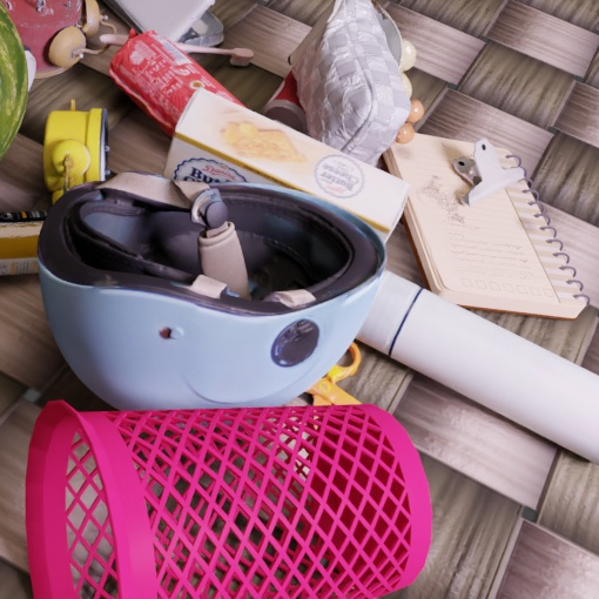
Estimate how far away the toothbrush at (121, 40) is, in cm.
116.0
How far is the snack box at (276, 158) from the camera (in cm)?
95.9
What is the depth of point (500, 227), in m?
1.036
